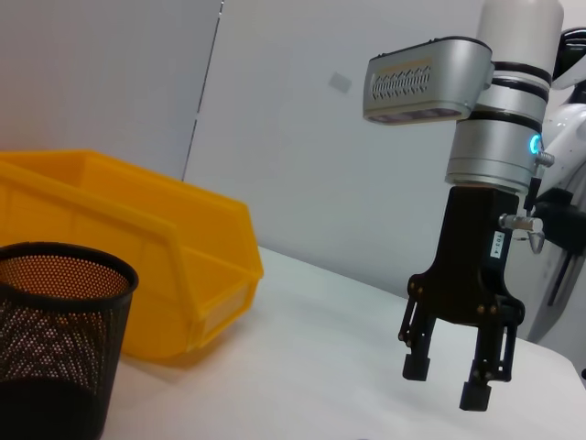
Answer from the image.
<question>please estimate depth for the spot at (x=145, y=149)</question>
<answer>0.730m.</answer>
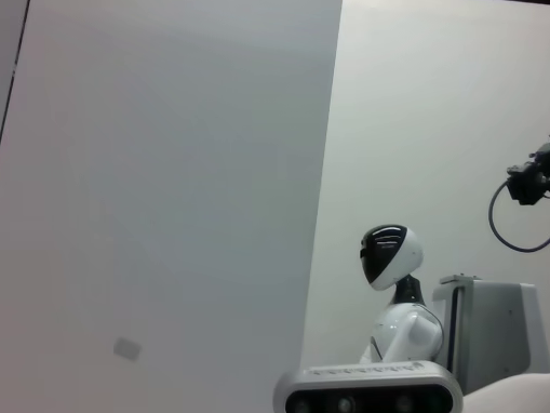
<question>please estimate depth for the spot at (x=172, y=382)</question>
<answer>0.744m.</answer>
